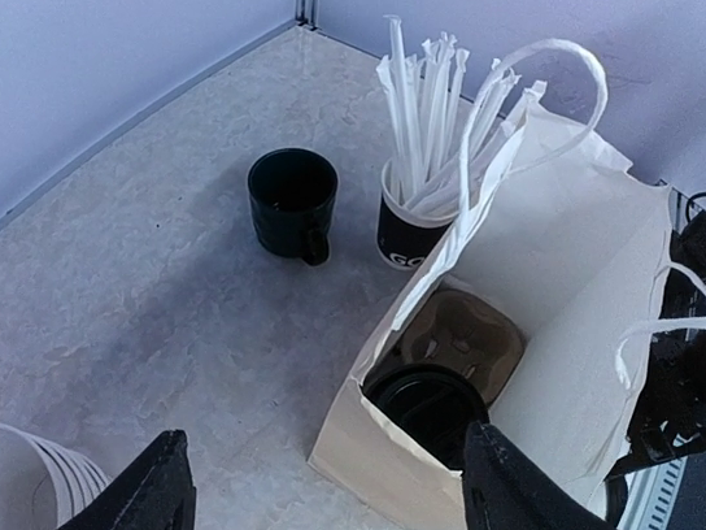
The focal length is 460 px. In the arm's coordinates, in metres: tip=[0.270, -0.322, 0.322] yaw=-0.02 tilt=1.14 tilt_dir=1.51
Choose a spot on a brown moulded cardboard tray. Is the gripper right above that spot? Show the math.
Brown moulded cardboard tray: at (467, 335)
Where the gripper would land: (301, 517)
Gap right in the picture ≈ 0.164 m
Gap up in the picture ≈ 0.164 m
Picture right, in the arm's axes = (cos(yaw), sin(yaw)) = (cos(-0.02), sin(-0.02)) = (1.000, -0.020)
Picture up, in the arm's axes = (-sin(yaw), cos(yaw)) = (0.020, 1.000)
Move = gap right · picture right + gap up · picture up = 0.164 · (1.000, -0.020) + 0.164 · (0.020, 1.000) = (0.167, 0.161) m
Target = tip + move = (0.270, -0.322) + (0.167, 0.161) = (0.437, -0.161) m
Distance to move = √(0.167² + 0.161²) = 0.232 m
Lined up (within 0.02 m)? 0.232 ≥ 0.02, so no
